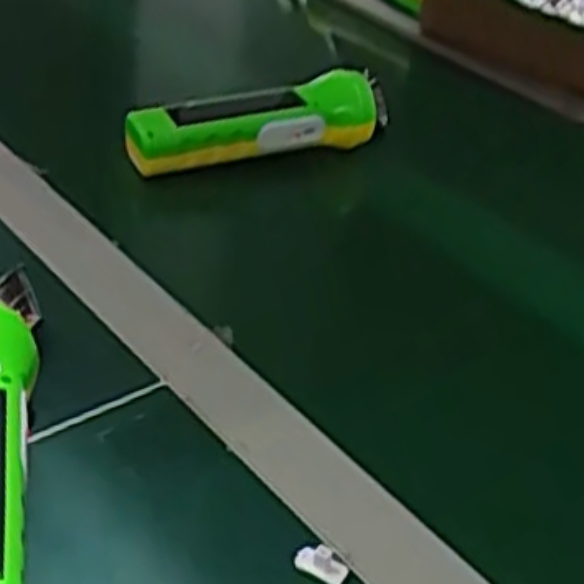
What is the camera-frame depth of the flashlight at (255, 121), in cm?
70.1
